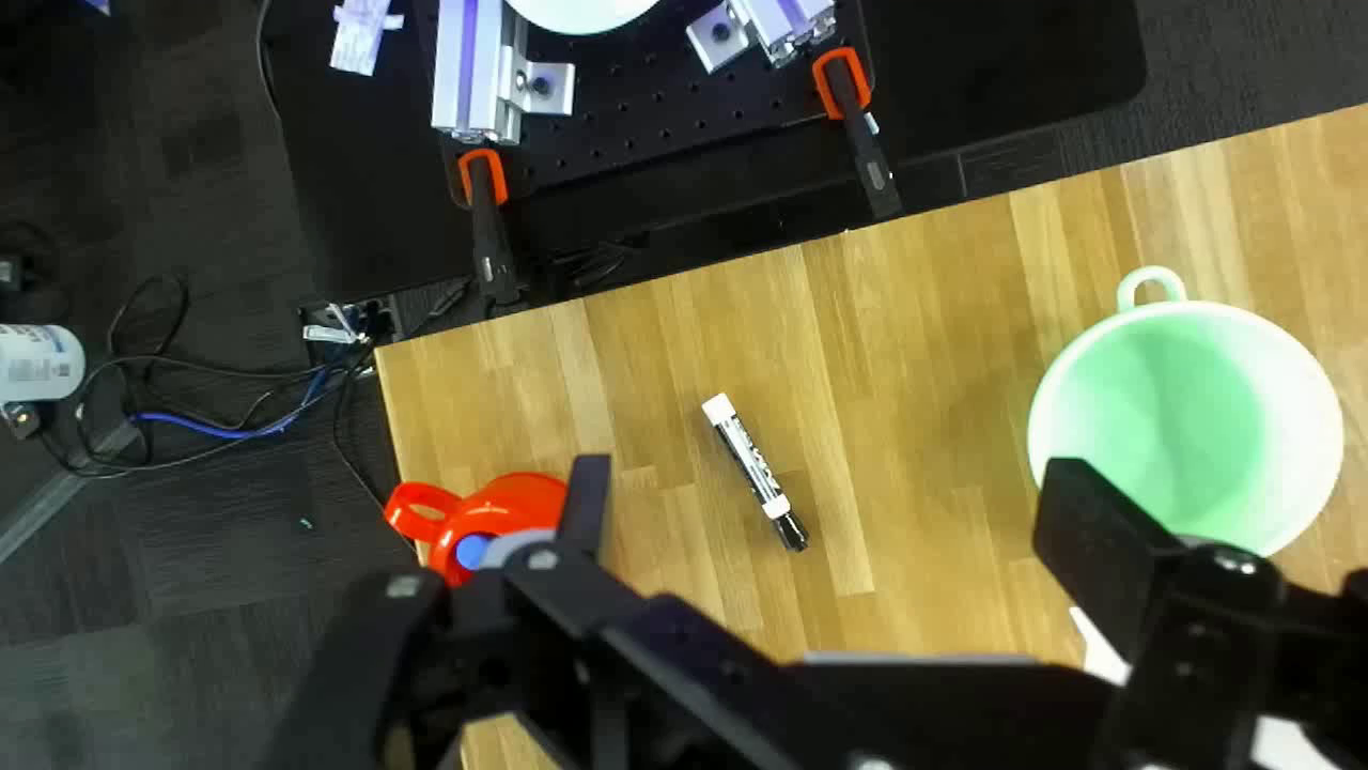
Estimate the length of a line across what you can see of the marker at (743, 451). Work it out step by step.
Real size: about 12.1 cm
Endpoints: (712, 398), (802, 549)
Apparent size = sqrt((802 - 712)^2 + (549 - 398)^2) = 176 px
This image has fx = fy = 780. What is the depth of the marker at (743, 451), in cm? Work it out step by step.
Depth = focal length * real size / apparent size = 780 * 12.1 / 176 = 53.6 cm
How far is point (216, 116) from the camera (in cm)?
146.9
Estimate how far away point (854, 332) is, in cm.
53.5
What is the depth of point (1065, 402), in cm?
49.4
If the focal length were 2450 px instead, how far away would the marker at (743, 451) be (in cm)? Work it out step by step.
Depth = focal length * real size / apparent size = 2450 * 12.1 / 176 = 168.4 cm
